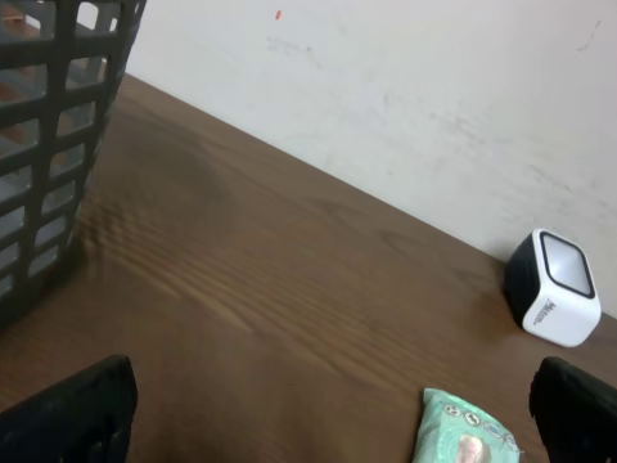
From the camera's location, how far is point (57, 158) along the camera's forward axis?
0.666 ft

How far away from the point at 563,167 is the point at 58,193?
0.565 m

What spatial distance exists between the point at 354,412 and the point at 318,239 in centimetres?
20.3

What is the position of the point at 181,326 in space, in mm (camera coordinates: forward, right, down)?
(301, -90, 67)

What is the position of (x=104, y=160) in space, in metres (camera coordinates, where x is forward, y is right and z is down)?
(0.419, -0.199, -0.070)

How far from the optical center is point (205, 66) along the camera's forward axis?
1.894ft

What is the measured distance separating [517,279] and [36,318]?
498 millimetres

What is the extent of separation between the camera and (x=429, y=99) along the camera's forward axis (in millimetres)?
531

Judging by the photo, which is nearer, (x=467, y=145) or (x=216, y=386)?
(x=216, y=386)

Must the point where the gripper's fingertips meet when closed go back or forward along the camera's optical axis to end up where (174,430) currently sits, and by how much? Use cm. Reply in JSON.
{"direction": "forward", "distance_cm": 14.7}

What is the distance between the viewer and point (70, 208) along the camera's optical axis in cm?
23.0

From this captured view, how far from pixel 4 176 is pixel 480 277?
519 millimetres

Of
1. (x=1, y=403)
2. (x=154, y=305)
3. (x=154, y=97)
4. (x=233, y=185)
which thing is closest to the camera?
(x=1, y=403)

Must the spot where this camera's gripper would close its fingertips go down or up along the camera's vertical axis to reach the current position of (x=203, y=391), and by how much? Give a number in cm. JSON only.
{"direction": "down", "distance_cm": 6.8}

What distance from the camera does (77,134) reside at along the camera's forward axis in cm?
19.6

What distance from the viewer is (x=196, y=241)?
378 millimetres

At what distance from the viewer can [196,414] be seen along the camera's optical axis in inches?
10.00

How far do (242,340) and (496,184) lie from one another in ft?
1.391

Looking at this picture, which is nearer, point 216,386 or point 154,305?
point 216,386

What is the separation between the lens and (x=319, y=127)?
58.2 centimetres

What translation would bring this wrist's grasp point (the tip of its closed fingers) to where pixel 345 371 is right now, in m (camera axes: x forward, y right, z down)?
(0.232, 0.025, 0.076)

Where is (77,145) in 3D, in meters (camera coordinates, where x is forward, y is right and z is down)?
(0.206, -0.111, -0.041)

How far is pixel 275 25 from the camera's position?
0.533 metres

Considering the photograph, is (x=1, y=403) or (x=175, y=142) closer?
(x=1, y=403)

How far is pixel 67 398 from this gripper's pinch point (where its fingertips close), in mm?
52

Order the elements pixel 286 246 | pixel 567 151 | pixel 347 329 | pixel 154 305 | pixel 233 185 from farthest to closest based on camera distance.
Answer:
1. pixel 567 151
2. pixel 233 185
3. pixel 286 246
4. pixel 347 329
5. pixel 154 305

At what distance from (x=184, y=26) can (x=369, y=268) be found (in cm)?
40.1
